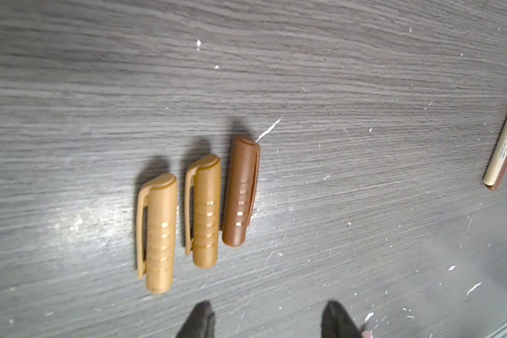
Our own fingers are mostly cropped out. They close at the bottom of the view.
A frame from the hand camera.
To bring the tool in line with the brown cap at x=204, y=172, nudge it left.
To bring the tool in line with the stubby tan plastic pen cap at x=156, y=210, nudge it left.
The brown cap at x=204, y=172 sits 15.0cm from the camera.
Ignoring sideways offset, the stubby tan plastic pen cap at x=156, y=210 is ahead of the fingertips along the gripper's axis by 5.3cm.
